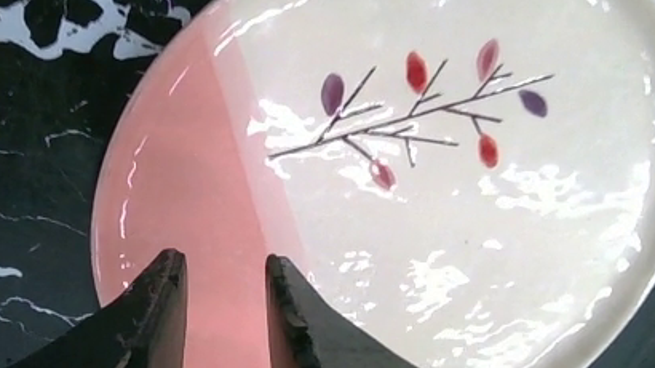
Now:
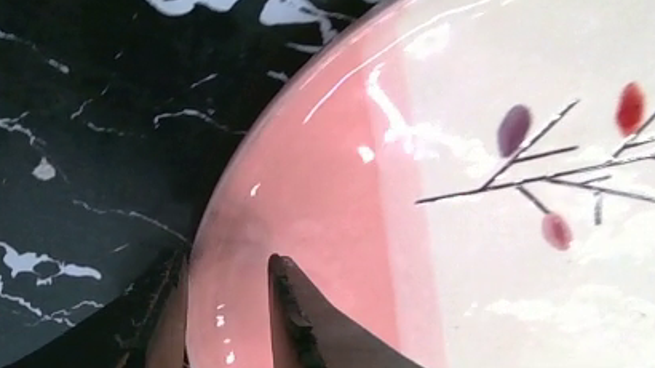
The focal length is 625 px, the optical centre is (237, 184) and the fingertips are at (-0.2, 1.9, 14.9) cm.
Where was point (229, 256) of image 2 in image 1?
[118, 242]
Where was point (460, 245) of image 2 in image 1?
[310, 191]
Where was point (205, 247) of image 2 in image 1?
[98, 236]
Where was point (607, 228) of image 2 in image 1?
[421, 169]
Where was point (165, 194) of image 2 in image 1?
[62, 198]
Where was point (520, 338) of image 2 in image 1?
[373, 270]
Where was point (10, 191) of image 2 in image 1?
out of view
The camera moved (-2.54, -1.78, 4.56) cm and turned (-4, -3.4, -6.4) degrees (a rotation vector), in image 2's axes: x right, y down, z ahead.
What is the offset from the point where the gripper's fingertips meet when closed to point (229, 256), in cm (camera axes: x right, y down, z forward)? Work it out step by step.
Same point in image 1: (118, 242)
Lens distortion: small
Without the rotation = (118, 242) rotated by (4, 3.4, 6.4) degrees = (153, 187)
Shift in x = 153 - 229 = -76 px
Pixels from centre = 153 - 237 = -84 px
Depth = (focal length · move right - pixels from centre · move ahead) / shift = (625 · (-2.54) - (-84) · 4.56) / (-76) = (-1587.5 - (-383.04)) / (-76) = -1204.46 / (-76) = 15.8 cm
Right of the camera = (x - centre x) · depth / focal length = (229 - 237) · 15.8 / 625 = -0.2 cm
Down from the camera = (y - centre y) · depth / focal length = (256 - 184) · 15.8 / 625 = 1.8 cm
From the fingertips = (right, down, depth) - fingertips = (-0.2, 1.8, 15.8) - (-0.2, 1.9, 14.9) = (0.0, -0.1, 0.9) cm
Would the fingertips close on that exact spot? maybe
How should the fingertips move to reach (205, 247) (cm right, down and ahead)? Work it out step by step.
Same point in image 1: (98, 236)
Lens distortion: small
Without the rotation = (98, 236) rotated by (4, 3.4, 6.4) degrees = (134, 178)
Shift in x = 134 - 205 = -71 px
Pixels from centre = 134 - 237 = -103 px
Depth = (focal length · move right - pixels from centre · move ahead) / shift = (625 · (-2.54) - (-103) · 4.56) / (-71) = (-1587.5 - (-469.68)) / (-71) = -1117.82 / (-71) = 15.7 cm
Right of the camera = (x - centre x) · depth / focal length = (205 - 237) · 15.7 / 625 = -0.8 cm
Down from the camera = (y - centre y) · depth / focal length = (247 - 184) · 15.7 / 625 = 1.6 cm
From the fingertips = (right, down, depth) - fingertips = (-0.8, 1.6, 15.7) - (-0.2, 1.9, 14.9) = (-0.6, -0.3, 0.8) cm
Would the fingertips close on that exact spot? maybe
